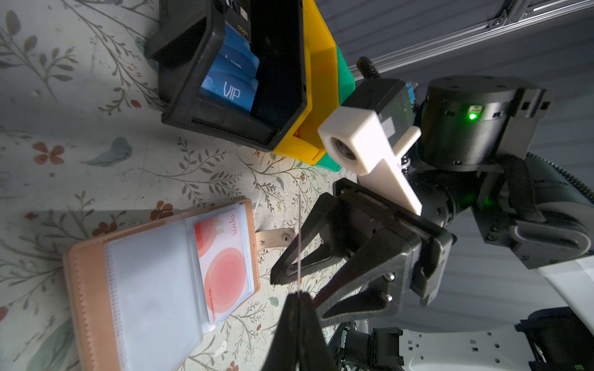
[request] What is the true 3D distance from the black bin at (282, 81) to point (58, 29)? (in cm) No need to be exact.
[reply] 17
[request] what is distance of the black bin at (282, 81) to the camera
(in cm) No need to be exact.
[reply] 23
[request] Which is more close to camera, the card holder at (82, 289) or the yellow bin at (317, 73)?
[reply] card holder
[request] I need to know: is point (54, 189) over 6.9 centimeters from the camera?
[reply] Yes
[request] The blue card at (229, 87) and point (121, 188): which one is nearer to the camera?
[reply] point (121, 188)
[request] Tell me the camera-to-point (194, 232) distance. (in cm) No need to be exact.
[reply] 17
